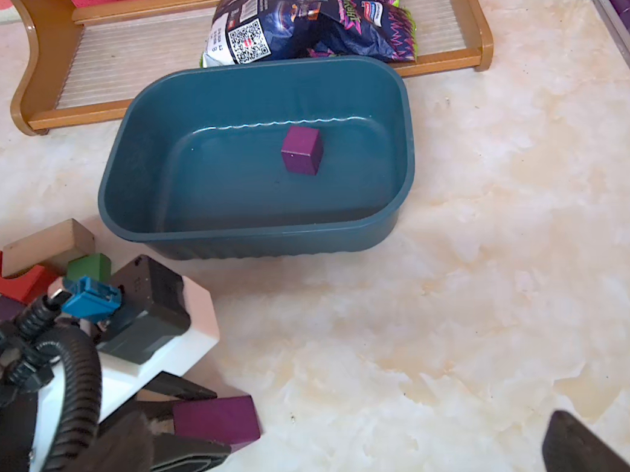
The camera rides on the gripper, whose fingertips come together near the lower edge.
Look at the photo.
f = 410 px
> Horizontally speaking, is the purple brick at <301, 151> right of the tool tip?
no
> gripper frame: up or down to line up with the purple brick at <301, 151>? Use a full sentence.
In the tool frame, pointing straight at the purple brick at <301, 151> requires the gripper to move down.
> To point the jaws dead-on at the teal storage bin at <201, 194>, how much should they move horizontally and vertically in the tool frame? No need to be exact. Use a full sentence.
To line the gripper up with the teal storage bin at <201, 194> in its own frame, it should move 137 millimetres to the left and 75 millimetres down.
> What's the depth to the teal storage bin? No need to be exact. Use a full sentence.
The teal storage bin appears at a camera distance of 384 millimetres.
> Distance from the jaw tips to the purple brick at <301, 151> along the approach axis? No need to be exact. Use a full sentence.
The forward offset of the purple brick at <301, 151> from the gripper's fingertips along the tool axis is 280 millimetres.
